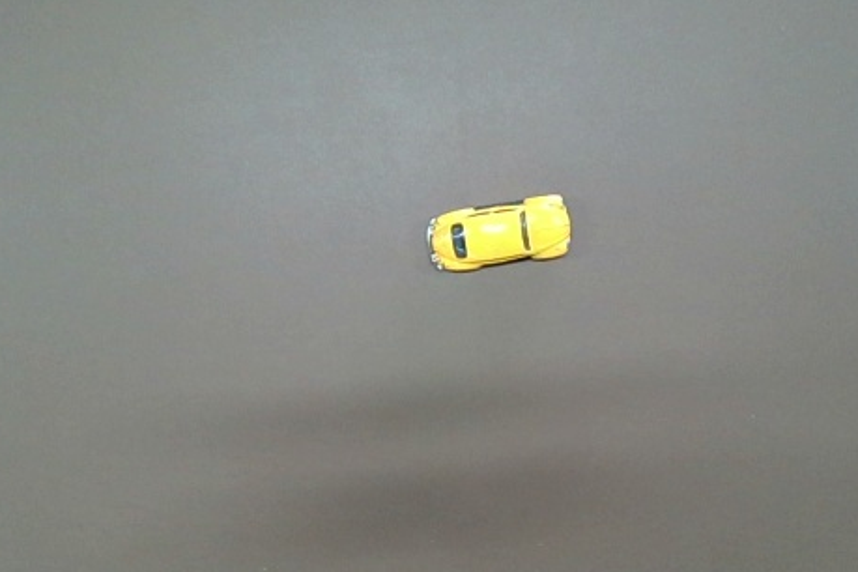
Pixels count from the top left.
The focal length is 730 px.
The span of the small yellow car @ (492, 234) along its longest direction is 109mm.
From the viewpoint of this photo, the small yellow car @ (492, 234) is 555mm away.
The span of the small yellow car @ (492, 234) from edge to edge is 44mm.
